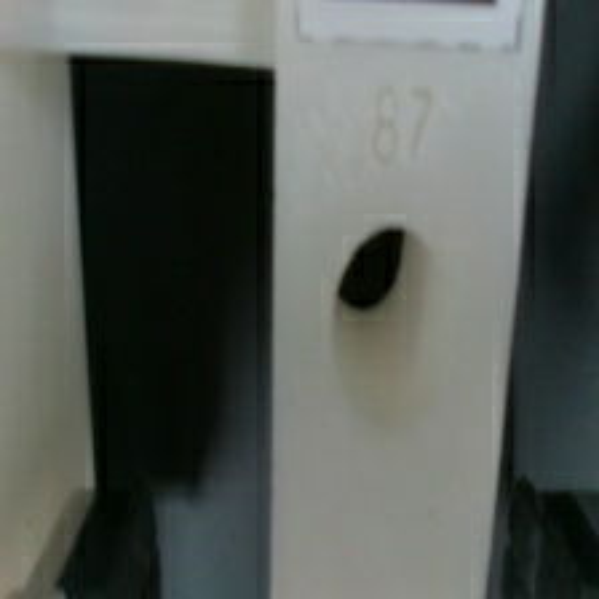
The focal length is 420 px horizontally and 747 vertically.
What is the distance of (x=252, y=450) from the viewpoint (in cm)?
9.0

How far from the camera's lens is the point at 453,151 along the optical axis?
54 millimetres

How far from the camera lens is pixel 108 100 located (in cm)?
7.9

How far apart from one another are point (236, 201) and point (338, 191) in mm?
32

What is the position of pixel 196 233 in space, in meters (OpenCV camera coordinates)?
(-0.021, -0.007, 0.083)

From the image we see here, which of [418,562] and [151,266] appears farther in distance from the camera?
[151,266]

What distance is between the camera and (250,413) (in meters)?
0.088

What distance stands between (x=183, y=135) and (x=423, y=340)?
0.162 ft

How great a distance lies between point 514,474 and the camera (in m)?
0.090

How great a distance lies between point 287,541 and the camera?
63 mm

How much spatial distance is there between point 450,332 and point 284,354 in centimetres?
2.3

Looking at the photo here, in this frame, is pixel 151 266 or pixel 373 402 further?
pixel 151 266

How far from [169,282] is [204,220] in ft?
0.034

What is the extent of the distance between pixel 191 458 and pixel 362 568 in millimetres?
43

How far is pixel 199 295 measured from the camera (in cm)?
8.5

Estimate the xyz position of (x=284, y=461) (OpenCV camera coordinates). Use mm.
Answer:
(-3, 14, 61)

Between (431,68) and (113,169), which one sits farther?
(113,169)

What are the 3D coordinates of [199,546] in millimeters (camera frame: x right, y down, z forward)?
(-23, 31, 93)

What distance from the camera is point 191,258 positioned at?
0.275ft

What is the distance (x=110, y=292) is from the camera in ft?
0.278
